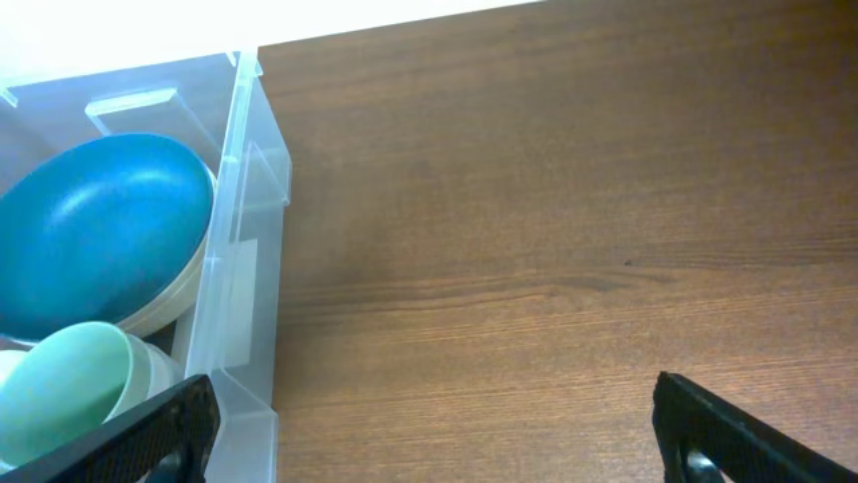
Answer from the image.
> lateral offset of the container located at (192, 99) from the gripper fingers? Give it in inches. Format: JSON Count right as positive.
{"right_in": -8.9}
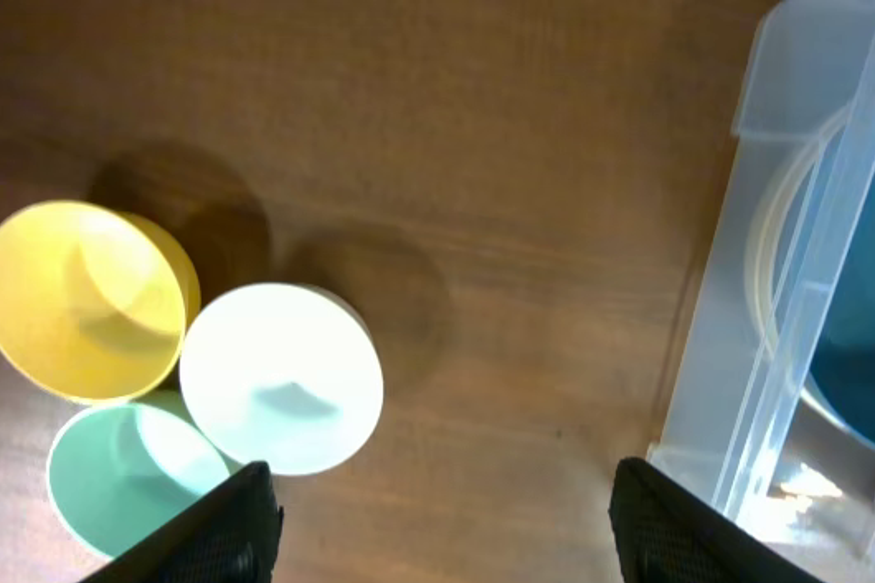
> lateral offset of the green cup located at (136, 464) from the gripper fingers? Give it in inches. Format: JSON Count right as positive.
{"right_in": -8.8}
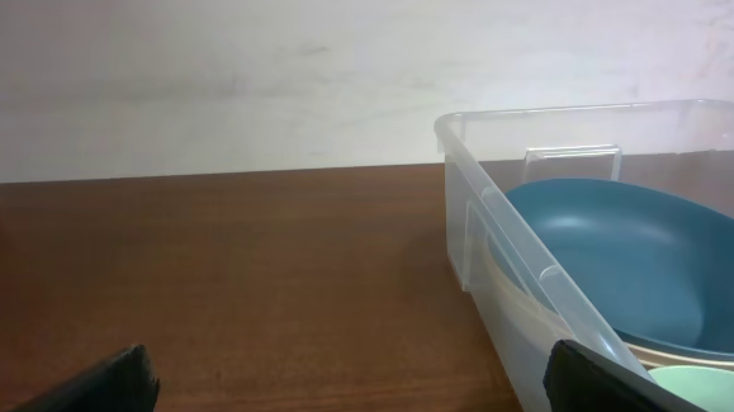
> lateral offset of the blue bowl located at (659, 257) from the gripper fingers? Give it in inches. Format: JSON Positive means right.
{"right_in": 10.3}
